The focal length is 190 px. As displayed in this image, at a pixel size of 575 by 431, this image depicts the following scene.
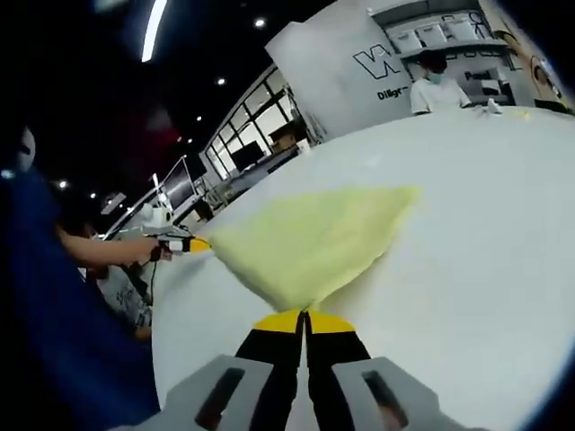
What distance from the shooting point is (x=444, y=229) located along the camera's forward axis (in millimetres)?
152

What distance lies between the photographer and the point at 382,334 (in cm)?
11.2

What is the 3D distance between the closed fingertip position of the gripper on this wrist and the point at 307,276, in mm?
71

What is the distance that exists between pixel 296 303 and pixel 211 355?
0.391 ft

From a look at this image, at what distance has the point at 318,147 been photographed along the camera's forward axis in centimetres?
108.3

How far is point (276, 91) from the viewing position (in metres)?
3.401

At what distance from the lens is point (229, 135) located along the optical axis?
16.426 feet

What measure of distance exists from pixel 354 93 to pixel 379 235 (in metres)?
2.767

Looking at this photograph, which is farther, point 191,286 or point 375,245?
point 191,286

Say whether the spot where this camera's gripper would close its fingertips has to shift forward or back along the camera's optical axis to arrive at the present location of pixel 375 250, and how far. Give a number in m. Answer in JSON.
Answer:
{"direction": "forward", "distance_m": 0.054}

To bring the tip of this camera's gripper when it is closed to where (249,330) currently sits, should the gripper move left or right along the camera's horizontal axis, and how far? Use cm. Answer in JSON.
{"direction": "left", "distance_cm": 6.4}

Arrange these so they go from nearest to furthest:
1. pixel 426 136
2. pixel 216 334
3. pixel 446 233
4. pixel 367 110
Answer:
pixel 446 233 < pixel 216 334 < pixel 426 136 < pixel 367 110

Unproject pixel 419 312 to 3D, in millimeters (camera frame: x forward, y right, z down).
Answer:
(108, 87, 63)

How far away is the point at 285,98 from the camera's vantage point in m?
3.435

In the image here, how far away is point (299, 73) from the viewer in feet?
7.268

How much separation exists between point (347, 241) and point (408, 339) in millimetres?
132

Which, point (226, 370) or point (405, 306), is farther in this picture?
point (405, 306)

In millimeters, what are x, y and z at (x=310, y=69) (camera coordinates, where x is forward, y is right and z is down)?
(2121, 162, -2311)

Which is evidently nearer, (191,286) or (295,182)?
(191,286)

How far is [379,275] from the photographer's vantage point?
0.158m

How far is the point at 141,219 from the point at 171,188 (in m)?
0.808

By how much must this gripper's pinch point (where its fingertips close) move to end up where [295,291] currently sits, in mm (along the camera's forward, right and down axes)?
(60, -16, 13)

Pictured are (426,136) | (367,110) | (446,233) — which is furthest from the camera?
(367,110)

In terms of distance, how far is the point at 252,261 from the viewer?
0.282m

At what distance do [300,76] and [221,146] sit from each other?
13.537 feet

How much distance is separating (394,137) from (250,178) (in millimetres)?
2555

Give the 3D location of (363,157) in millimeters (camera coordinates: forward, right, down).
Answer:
(480, 176, -186)
